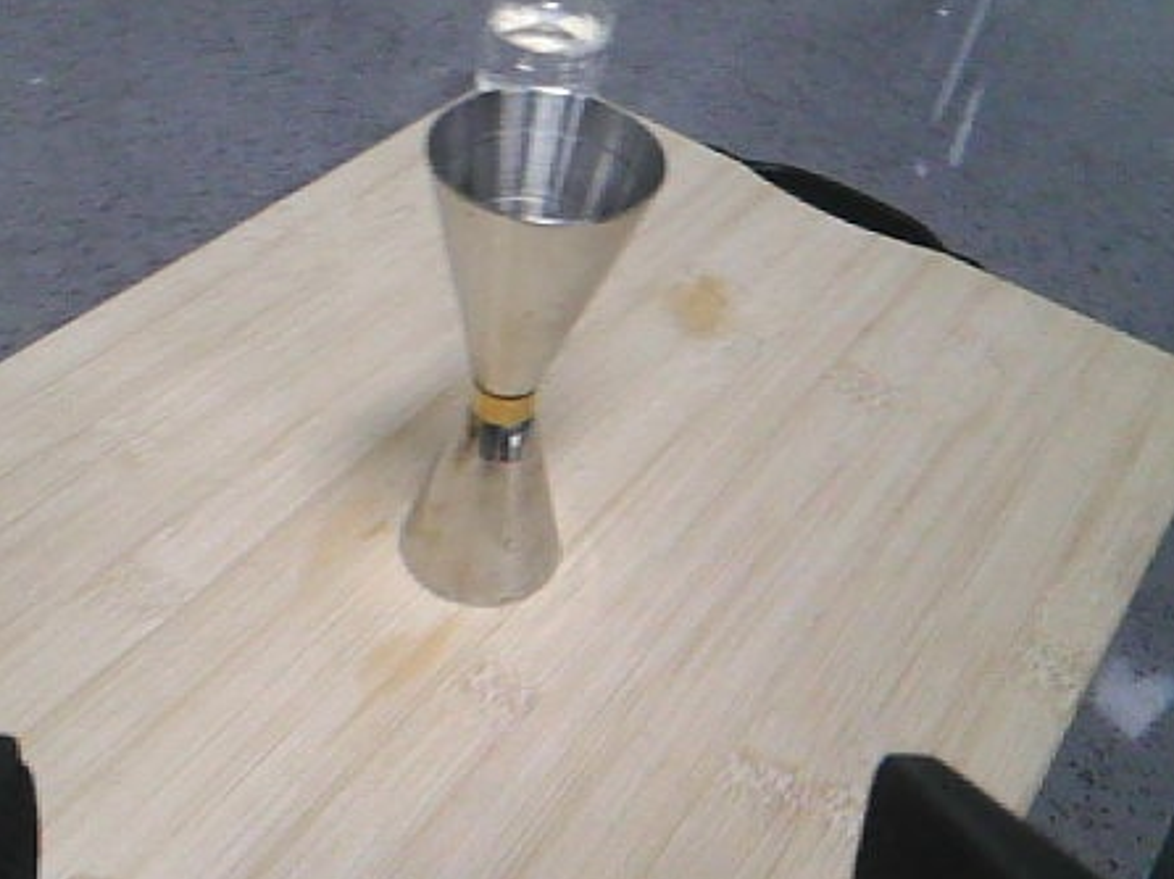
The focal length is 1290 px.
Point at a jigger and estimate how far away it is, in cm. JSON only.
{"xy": [548, 177], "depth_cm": 27.2}
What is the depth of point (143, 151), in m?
0.467
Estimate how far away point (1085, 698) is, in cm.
33.4
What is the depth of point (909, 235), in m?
0.472
